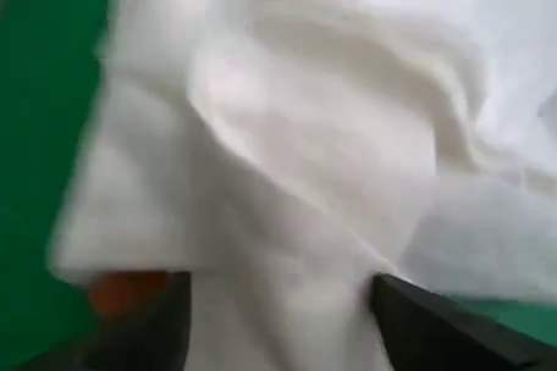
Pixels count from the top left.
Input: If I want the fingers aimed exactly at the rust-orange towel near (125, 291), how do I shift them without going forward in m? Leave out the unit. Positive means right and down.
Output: -0.048, 0.006
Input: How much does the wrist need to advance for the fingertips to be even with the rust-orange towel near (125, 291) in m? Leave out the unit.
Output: 0.008
